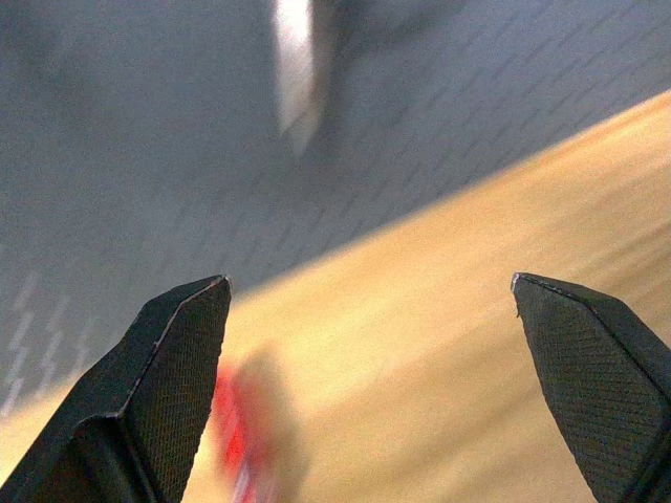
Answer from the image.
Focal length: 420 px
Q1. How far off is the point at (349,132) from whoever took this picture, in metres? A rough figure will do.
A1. 0.29 metres

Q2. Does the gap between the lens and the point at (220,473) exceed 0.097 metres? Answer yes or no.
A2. Yes

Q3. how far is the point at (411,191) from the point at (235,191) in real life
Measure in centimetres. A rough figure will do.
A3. 13 centimetres

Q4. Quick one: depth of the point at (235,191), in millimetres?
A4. 286 millimetres

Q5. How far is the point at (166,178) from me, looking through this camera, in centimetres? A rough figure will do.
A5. 26 centimetres

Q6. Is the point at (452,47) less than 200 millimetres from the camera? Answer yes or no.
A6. No

